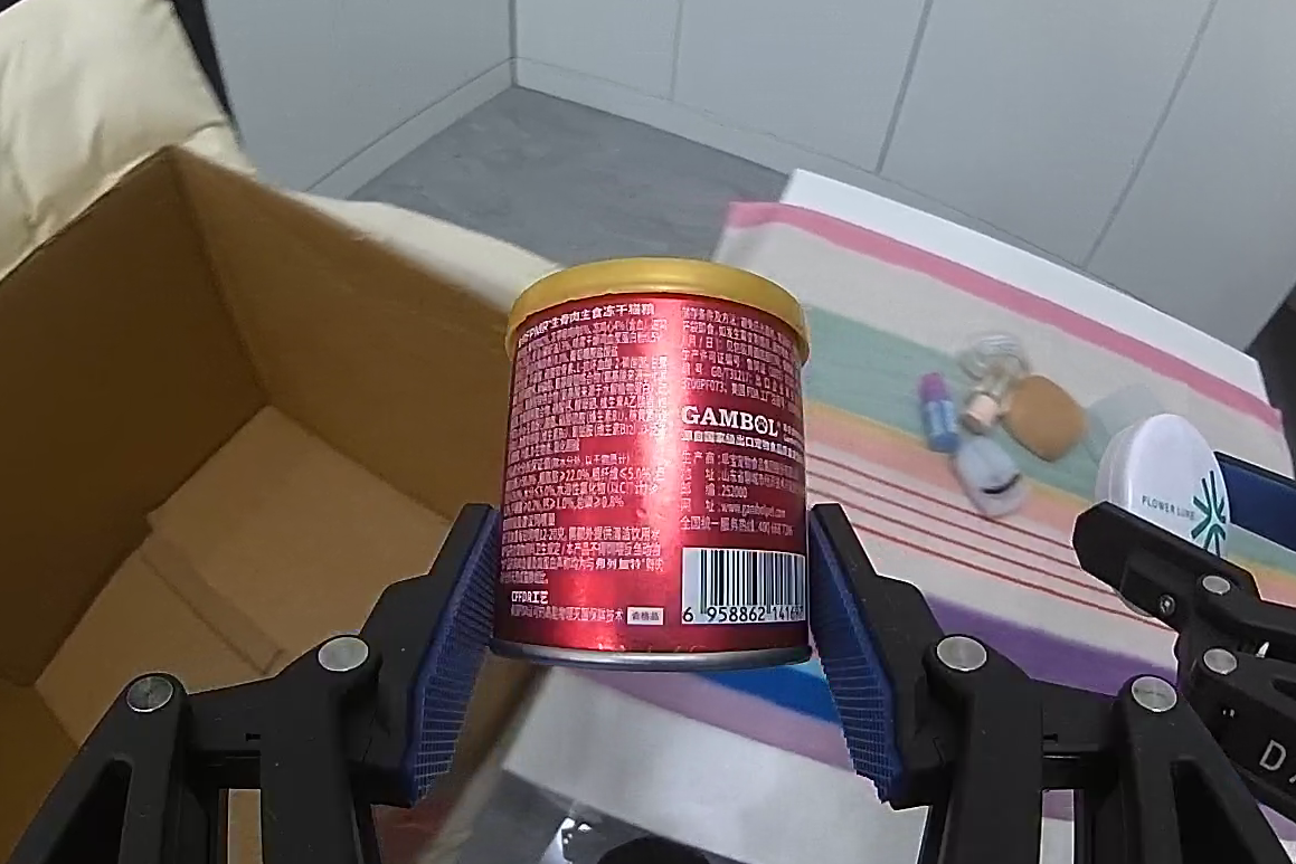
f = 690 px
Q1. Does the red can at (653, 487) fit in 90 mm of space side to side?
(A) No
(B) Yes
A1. (B)

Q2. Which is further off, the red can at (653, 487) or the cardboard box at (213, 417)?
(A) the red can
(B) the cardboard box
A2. (B)

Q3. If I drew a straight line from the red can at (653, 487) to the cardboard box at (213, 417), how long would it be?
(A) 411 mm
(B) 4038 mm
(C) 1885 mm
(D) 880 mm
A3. (A)

